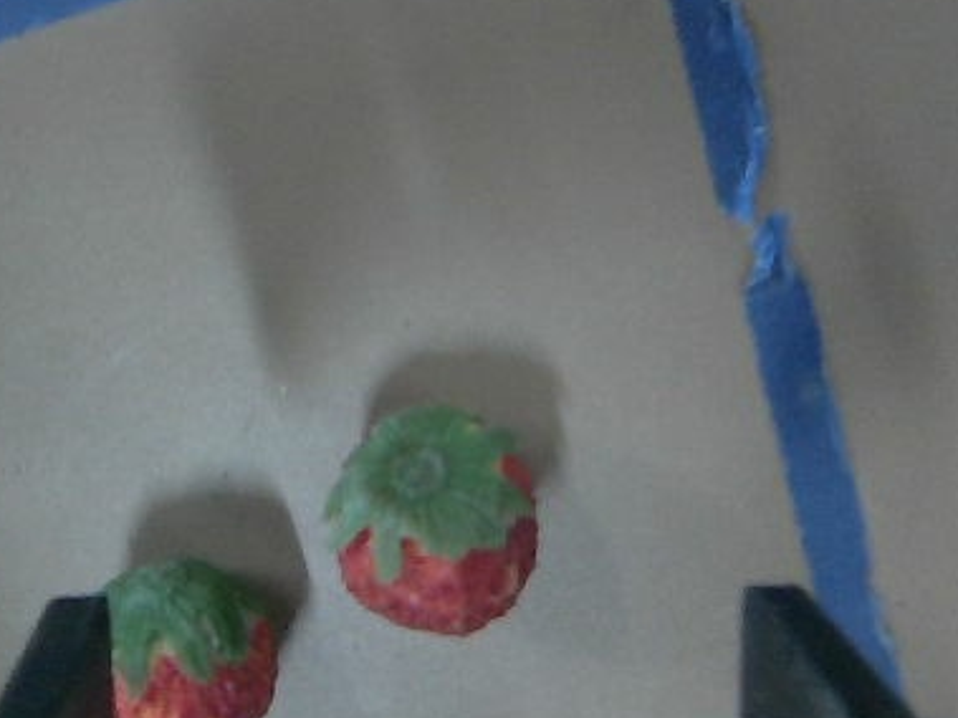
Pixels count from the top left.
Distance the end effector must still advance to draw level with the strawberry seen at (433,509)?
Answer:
10 millimetres
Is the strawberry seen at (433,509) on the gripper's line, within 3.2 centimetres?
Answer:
yes
